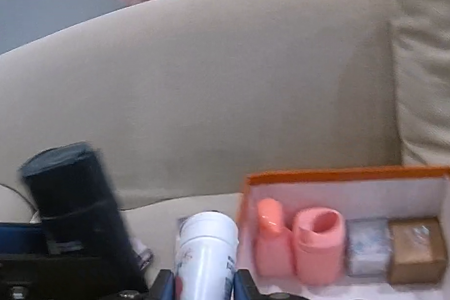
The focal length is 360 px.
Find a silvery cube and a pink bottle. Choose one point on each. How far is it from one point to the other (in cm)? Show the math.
Silvery cube: at (367, 246), depth ≈ 35.7 cm
Pink bottle: at (273, 244), depth ≈ 36.9 cm
Offset in the image plane ≈ 10.4 cm
Depth offset = 36.9 − 35.7 = 1.2 cm
Total distance = √(offset in the image plane² + depth offset²) = √(10.4² + 1.2²) = 10.5 cm
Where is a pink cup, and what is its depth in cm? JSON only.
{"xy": [320, 246], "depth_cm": 34.0}
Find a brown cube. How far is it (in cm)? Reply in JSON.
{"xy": [418, 251], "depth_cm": 32.3}
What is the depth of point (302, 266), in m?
0.37
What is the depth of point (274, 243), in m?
0.37
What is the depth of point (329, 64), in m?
0.46
